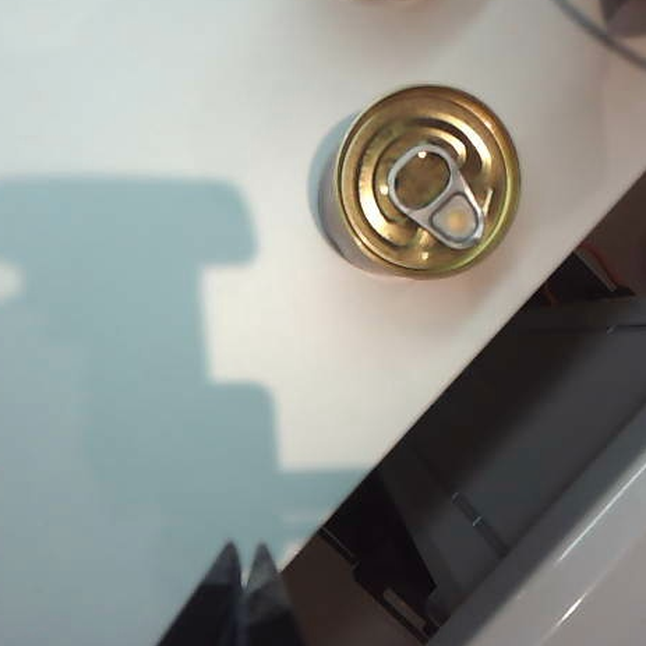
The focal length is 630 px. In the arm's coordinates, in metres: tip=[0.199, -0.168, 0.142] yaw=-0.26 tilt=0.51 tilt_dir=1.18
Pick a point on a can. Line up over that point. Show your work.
Can: at (420, 191)
Where the gripper would land: (251, 427)
Offset right in the picture ≈ 0.047 m
Offset up in the picture ≈ 0.076 m
Picture right, in the arm's axes = (cos(yaw), sin(yaw)) = (cos(-0.26), sin(-0.26)) = (0.966, -0.257)
Picture up, in the arm's axes = (-sin(yaw), cos(yaw)) = (0.257, 0.966)
Move = offset right × picture right + offset up × picture up = 0.047 × (0.966, -0.257) + 0.076 × (0.257, 0.966) = (0.065, 0.061) m
Goal = tip + move = (0.199, -0.168) + (0.065, 0.061) = (0.264, -0.107) m
Distance to move = √(0.065² + 0.061²) = 0.089 m
Lined up to begin with (within 0.02 m)? 0.089 ≥ 0.02, so no
